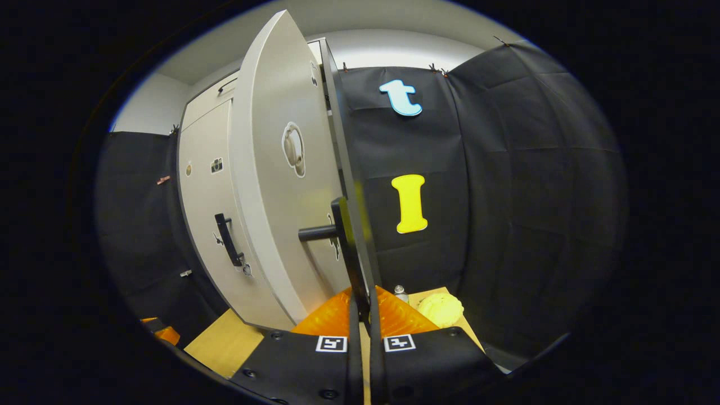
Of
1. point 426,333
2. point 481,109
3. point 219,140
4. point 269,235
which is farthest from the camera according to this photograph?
point 481,109

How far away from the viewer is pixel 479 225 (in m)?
0.712

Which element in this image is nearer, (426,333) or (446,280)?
(426,333)

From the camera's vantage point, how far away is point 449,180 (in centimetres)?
70.1

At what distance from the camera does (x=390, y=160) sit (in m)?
0.688

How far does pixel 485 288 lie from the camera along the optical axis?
711 mm

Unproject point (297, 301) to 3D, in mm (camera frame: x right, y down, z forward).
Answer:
(-39, 66, 91)

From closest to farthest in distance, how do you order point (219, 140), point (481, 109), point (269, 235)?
point (269, 235)
point (219, 140)
point (481, 109)

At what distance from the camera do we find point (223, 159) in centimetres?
30.8

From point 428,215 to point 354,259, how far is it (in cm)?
68.7

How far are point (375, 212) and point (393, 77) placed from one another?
715 millimetres

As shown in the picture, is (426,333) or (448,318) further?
(448,318)

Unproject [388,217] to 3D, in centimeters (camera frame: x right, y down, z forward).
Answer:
(11.3, 4.8, 72.6)

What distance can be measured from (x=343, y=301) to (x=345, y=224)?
0.061 meters

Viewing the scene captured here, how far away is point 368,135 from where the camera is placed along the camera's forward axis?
67.1cm

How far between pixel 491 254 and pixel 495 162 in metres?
0.503

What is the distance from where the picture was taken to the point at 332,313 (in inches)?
3.52

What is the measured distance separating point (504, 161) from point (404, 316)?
0.869m

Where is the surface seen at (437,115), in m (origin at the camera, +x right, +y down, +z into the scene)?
(0.335, -0.460, 0.645)

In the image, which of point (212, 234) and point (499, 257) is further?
point (499, 257)

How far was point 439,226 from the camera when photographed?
29.04 inches

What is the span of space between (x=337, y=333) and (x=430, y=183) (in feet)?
2.373

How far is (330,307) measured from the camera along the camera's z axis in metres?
0.096
